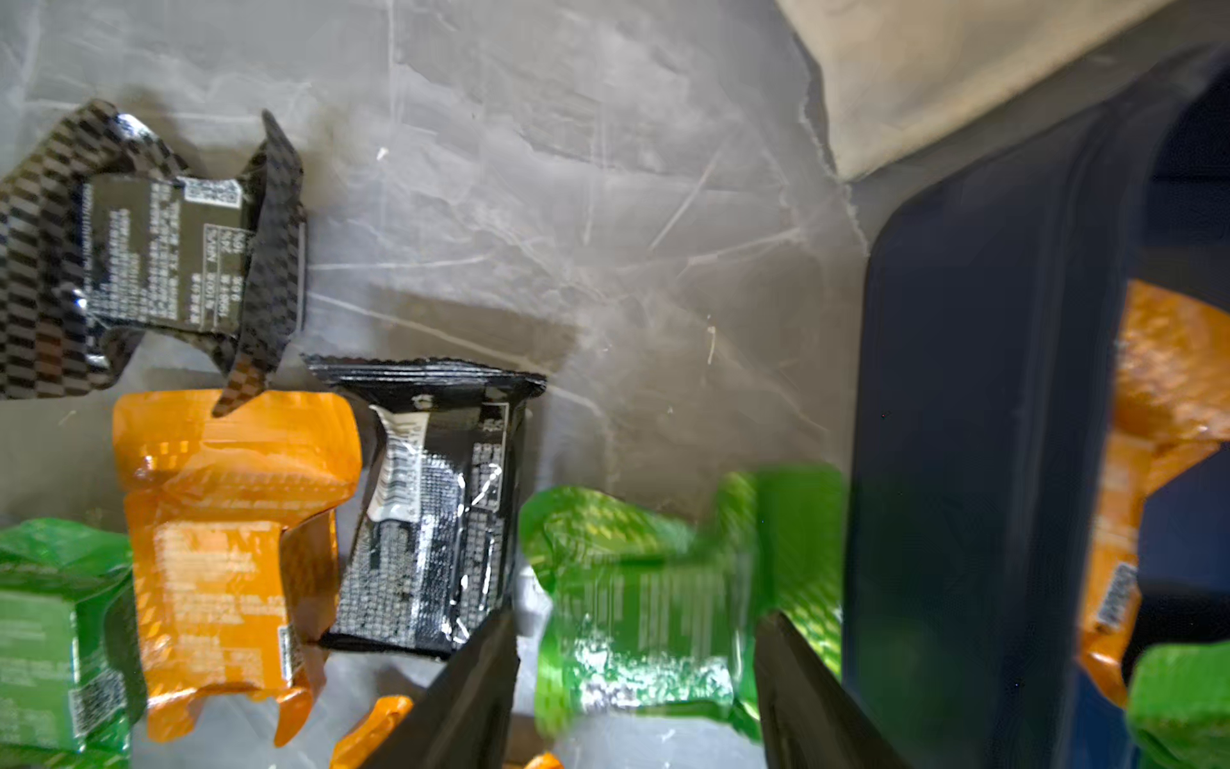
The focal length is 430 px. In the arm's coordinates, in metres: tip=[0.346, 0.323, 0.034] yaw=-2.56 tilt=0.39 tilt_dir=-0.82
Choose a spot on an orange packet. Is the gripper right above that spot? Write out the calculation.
Orange packet: at (237, 484)
Spot straight below the gripper: (627, 612)
Gap right in the picture ≈ -0.104 m
Gap up in the picture ≈ 0.023 m
Picture right, in the arm's axes = (cos(yaw), sin(yaw)) = (cos(-2.56), sin(-2.56)) = (-0.836, -0.549)
Picture up, in the arm's axes = (-sin(yaw), cos(yaw)) = (0.549, -0.836)
Move = gap right × picture right + gap up × picture up = -0.104 × (-0.836, -0.549) + 0.023 × (0.549, -0.836) = (0.100, 0.038) m
Goal = tip + move = (0.346, 0.323) + (0.100, 0.038) = (0.446, 0.361) m
Length of the move = √(0.100² + 0.038²) = 0.107 m
Lined up (within 0.02 m)? 0.107 ≥ 0.02, so no
